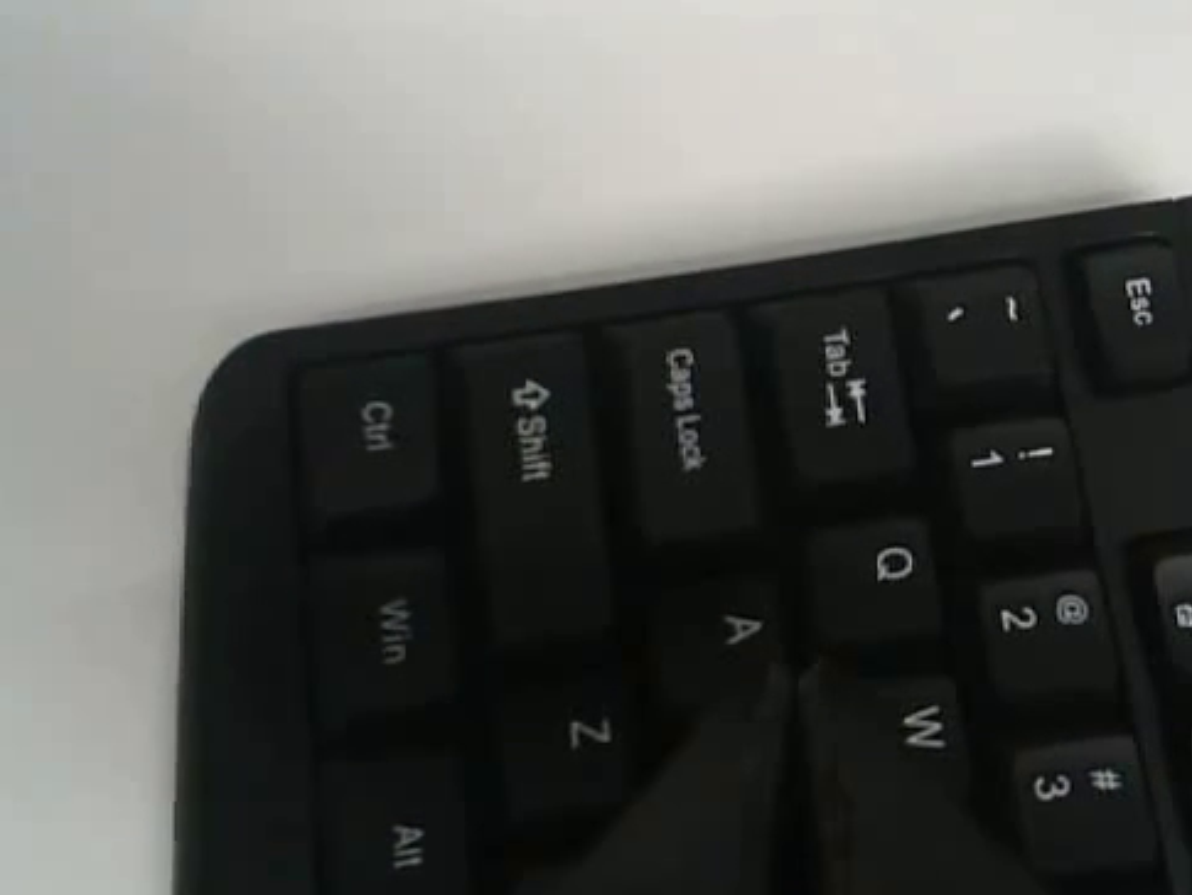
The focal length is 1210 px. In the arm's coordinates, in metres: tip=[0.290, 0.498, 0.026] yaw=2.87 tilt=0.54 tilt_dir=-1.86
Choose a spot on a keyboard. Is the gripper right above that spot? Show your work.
Keyboard: at (608, 465)
Spot straight below the gripper: (781, 795)
Error right in the picture ≈ -0.021 m
Error up in the picture ≈ 0.039 m
Picture right, in the arm's axes = (cos(yaw), sin(yaw)) = (cos(2.87), sin(2.87)) = (-0.963, 0.268)
Picture up, in the arm's axes = (-sin(yaw), cos(yaw)) = (-0.268, -0.963)
Move = error right × picture right + error up × picture up = -0.021 × (-0.963, 0.268) + 0.039 × (-0.268, -0.963) = (0.010, -0.043) m
New position = tip + move = (0.290, 0.498) + (0.010, -0.043) = (0.300, 0.455) m
Length of the move = √(0.010² + (-0.043)²) = 0.044 m
Lined up (within 0.02 m)? 0.044 ≥ 0.02, so no
